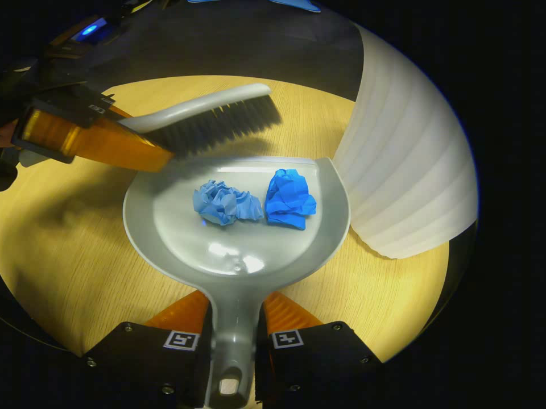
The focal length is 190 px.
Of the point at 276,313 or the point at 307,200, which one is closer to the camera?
the point at 276,313

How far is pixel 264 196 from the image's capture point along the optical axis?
18.9 centimetres

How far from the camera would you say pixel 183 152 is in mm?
156

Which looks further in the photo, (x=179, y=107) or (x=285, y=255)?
(x=285, y=255)

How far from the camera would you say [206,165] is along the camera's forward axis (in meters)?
0.19

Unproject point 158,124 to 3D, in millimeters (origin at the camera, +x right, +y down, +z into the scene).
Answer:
(-87, -75, 111)

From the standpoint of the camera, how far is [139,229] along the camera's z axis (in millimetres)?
127

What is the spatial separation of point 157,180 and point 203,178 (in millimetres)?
52

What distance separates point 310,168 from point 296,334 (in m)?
0.19

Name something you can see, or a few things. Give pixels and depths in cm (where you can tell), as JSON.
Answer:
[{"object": "darker blue paper ball", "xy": [289, 197]}, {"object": "dustpan", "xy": [239, 255], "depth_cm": 15.9}, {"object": "pale blue paper ball", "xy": [225, 203]}, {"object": "desk", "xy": [63, 255]}]

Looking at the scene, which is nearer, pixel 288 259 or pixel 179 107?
pixel 179 107

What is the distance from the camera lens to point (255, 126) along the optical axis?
0.18 metres

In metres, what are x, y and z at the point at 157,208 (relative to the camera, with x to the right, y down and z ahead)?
(-0.117, 0.004, 0.160)

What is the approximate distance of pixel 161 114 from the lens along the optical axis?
0.11 m

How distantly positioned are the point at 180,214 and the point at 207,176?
0.186ft

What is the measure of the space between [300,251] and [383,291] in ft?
0.46

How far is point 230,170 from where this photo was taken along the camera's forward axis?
0.20 meters

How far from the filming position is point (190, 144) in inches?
6.11
